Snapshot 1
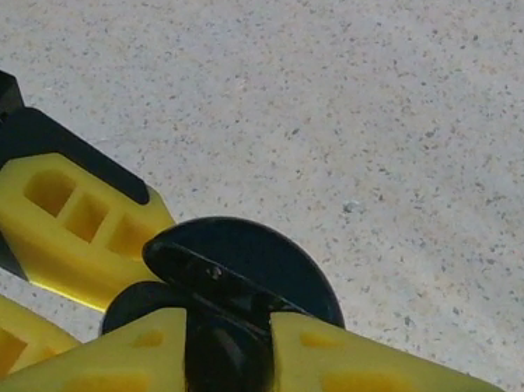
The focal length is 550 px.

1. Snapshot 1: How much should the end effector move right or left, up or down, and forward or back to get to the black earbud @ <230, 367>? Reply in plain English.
0.0 inches to the left, 0.0 inches down and 0.2 inches back in the gripper frame.
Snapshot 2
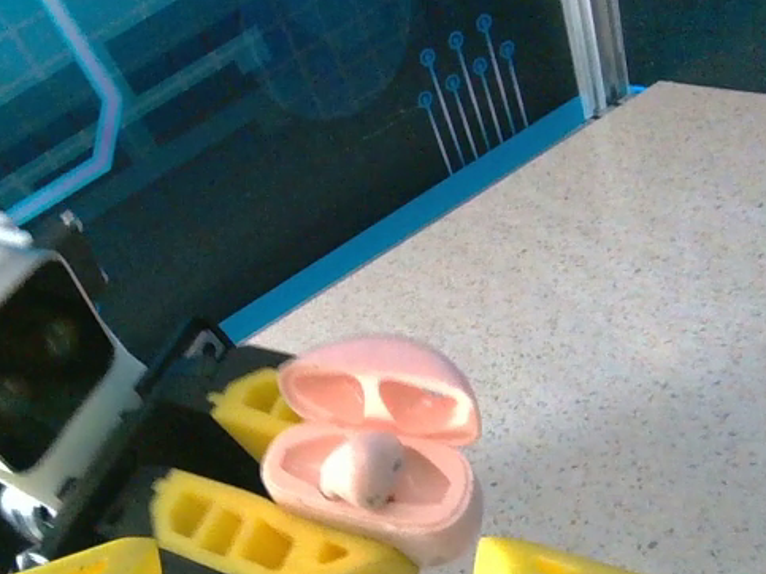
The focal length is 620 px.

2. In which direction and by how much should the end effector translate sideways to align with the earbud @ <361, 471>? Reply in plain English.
Roughly 0.4 inches to the right for the earbud @ <361, 471>.
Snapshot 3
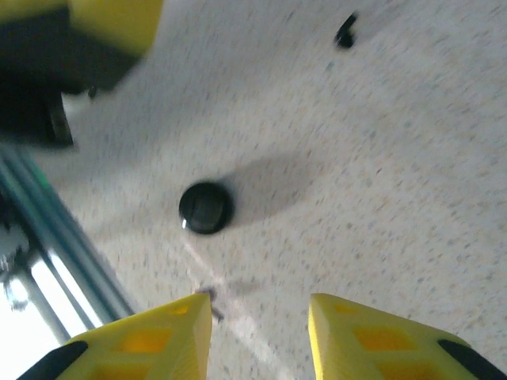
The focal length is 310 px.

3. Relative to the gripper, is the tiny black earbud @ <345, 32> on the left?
No
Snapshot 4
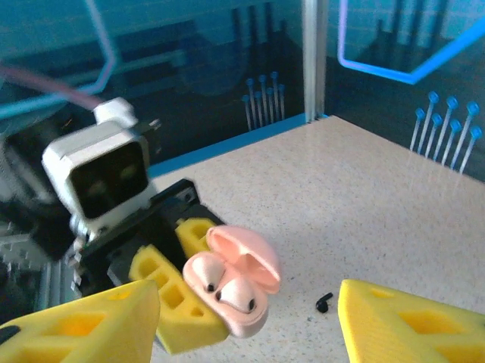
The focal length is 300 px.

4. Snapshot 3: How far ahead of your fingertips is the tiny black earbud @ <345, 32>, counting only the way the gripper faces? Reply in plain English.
That'd be 8.7 inches.
